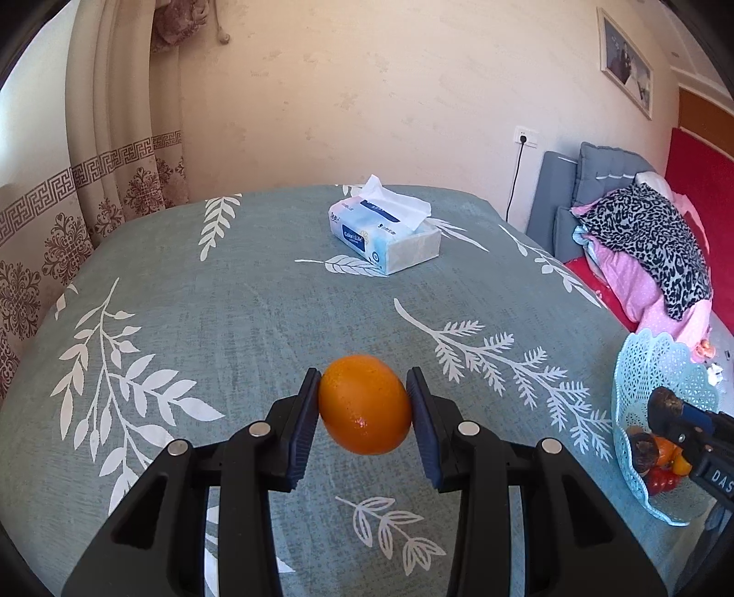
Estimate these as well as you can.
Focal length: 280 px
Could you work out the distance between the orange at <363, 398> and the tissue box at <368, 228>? 25.1 cm
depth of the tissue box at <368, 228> 32.1 cm
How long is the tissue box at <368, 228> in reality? 14.5 cm
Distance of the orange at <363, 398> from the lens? 10.2 cm
